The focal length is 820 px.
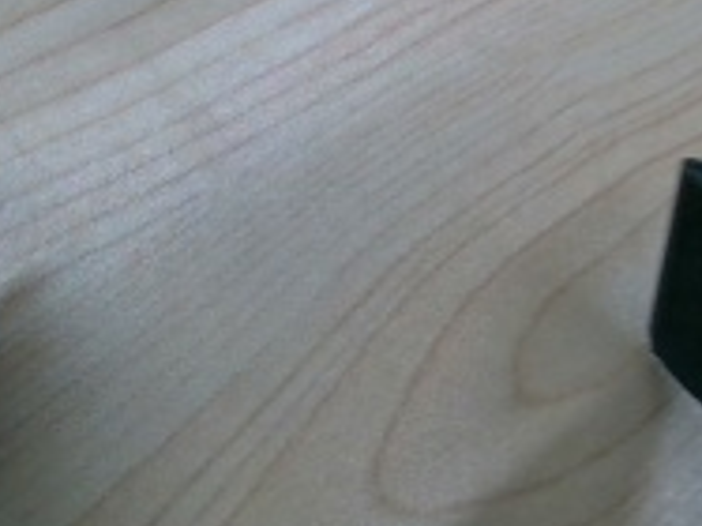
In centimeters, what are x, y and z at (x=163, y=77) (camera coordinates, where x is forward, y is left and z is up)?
(11.6, 2.8, 2.7)

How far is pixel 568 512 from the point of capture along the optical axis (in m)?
0.10

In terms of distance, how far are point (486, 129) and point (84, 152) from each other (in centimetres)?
5.8

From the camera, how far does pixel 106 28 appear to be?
11.8 centimetres

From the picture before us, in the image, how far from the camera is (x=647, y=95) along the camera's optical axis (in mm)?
127

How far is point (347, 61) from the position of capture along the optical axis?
4.80 inches

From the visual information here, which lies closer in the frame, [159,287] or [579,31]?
[159,287]

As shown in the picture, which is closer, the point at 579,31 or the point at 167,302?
the point at 167,302

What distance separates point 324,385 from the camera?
0.342 ft

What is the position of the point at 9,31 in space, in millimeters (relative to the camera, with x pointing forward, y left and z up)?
(115, 51, 34)

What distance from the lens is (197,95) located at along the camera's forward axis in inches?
4.57

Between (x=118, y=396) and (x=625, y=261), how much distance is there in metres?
0.07

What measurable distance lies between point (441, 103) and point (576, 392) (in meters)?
0.04

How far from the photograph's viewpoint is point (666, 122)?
0.13 m

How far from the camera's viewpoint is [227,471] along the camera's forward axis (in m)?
0.10

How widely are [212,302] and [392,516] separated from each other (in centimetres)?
3.4

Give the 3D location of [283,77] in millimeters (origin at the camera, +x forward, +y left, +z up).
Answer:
(119, 10, 28)

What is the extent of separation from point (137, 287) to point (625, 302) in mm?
65

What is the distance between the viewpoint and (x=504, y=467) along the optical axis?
0.341ft
